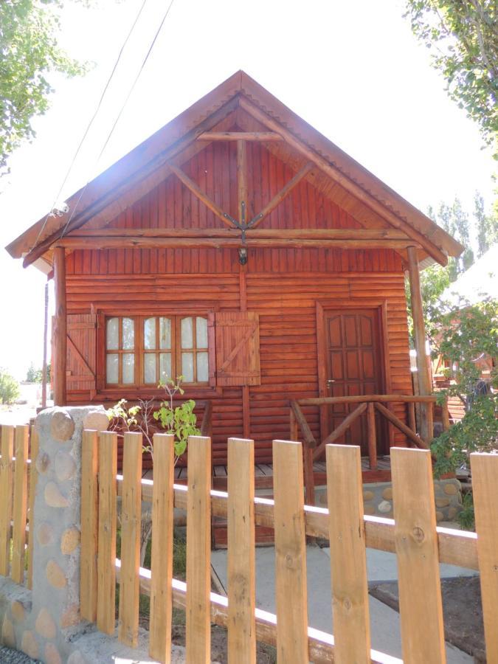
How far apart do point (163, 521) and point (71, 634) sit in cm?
99

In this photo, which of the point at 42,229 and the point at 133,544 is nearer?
the point at 133,544

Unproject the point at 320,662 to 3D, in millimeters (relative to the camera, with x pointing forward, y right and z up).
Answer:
(1749, 258, -1193)

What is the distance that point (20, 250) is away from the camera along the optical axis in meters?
6.10

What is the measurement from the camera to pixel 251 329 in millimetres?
7695

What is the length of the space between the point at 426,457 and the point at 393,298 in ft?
23.1

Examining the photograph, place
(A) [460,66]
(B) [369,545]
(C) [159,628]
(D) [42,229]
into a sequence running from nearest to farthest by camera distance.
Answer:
1. (B) [369,545]
2. (C) [159,628]
3. (D) [42,229]
4. (A) [460,66]

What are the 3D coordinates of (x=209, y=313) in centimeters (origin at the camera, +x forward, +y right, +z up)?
(771, -62, 30)

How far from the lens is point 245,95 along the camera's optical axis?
22.2ft

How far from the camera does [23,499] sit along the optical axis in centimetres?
333

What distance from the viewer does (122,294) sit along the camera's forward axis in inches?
300

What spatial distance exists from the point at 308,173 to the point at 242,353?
3103 mm

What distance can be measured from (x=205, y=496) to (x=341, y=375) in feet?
20.1

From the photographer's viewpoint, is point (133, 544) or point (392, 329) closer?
point (133, 544)

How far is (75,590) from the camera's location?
2.73 metres

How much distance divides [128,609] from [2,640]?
1503 millimetres

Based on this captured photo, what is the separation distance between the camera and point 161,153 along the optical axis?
6.44 m

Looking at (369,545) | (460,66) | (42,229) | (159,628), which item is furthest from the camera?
(460,66)

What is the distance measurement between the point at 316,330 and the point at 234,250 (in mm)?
1855

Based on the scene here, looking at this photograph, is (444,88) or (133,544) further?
(444,88)

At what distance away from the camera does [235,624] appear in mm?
1970

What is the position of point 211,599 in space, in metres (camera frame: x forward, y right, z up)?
(2.14, -0.17, -1.18)

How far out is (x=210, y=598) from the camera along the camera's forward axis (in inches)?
83.7
